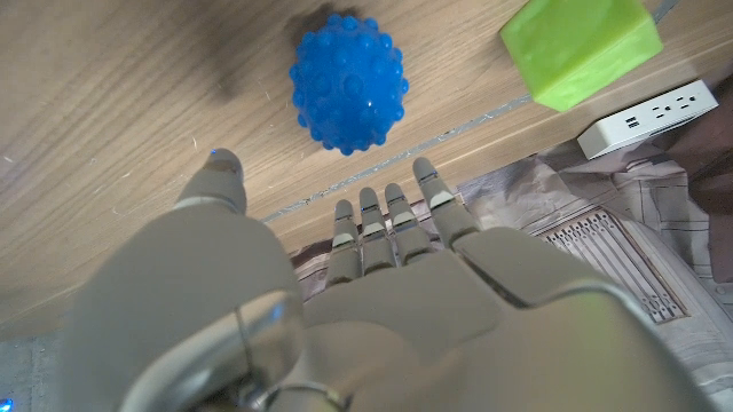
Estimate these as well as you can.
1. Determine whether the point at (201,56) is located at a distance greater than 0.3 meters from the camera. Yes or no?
no
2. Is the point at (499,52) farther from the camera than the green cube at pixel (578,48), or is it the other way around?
point at (499,52)
